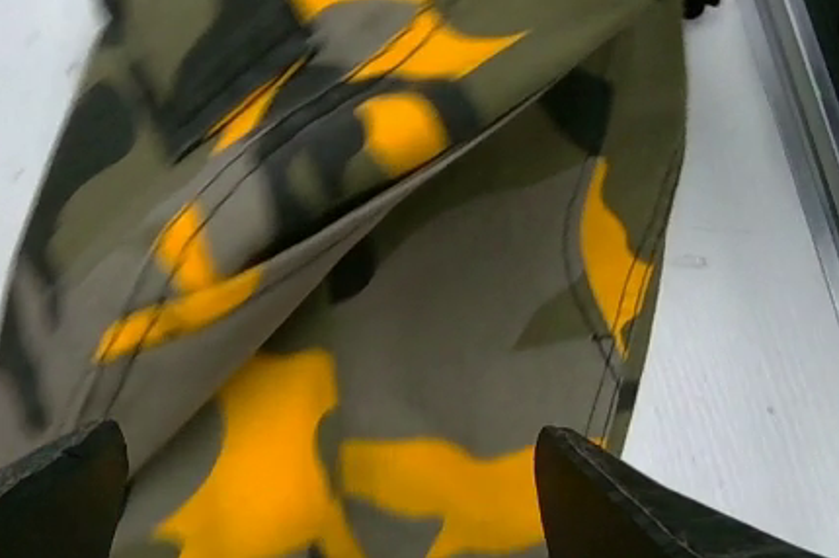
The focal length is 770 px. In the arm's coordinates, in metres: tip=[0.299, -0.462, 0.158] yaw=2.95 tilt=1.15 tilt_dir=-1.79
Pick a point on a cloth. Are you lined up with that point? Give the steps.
Cloth: pixel (344, 235)
Where the gripper would land if lowered vertically: (318, 492)
Offset right in the picture: about 0.004 m
Offset up in the picture: about 0.056 m
Picture right, in the arm's axes = (cos(yaw), sin(yaw)) = (cos(2.95), sin(2.95)) = (-0.982, 0.190)
Picture up, in the arm's axes = (-sin(yaw), cos(yaw)) = (-0.190, -0.982)
Move = offset right * picture right + offset up * picture up = 0.004 * (-0.982, 0.190) + 0.056 * (-0.190, -0.982) = (-0.015, -0.054) m
New position = tip + move = (0.299, -0.462) + (-0.015, -0.054) = (0.284, -0.516) m
Length of the move = sqrt((-0.015)^2 + (-0.054)^2) = 0.056 m
Lined up (within 0.02 m)? 0.056 >= 0.02, so no
